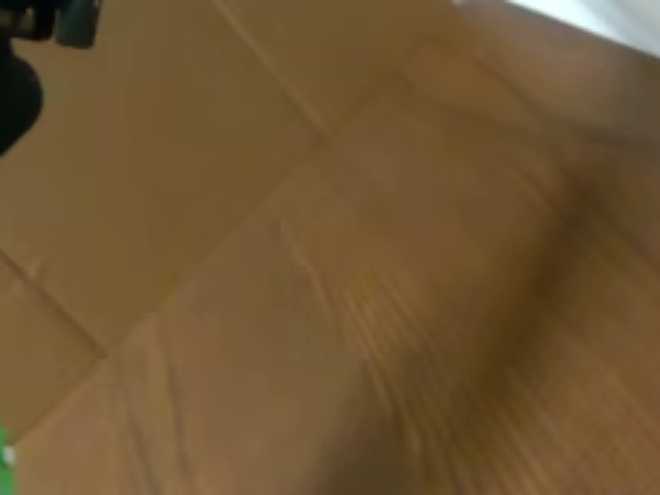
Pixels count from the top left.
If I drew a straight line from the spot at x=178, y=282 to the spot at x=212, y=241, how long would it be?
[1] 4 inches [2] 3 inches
2
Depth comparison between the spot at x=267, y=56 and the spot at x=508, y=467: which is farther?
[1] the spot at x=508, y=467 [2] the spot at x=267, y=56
2
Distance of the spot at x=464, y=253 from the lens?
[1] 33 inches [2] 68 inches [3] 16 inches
1
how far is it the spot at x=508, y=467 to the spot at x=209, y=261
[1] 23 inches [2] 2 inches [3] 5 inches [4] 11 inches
1
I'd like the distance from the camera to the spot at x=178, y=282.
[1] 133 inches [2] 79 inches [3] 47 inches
3
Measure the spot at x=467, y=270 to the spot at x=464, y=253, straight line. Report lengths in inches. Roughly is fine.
1 inch
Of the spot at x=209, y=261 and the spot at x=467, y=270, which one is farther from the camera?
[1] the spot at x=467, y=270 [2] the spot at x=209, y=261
2
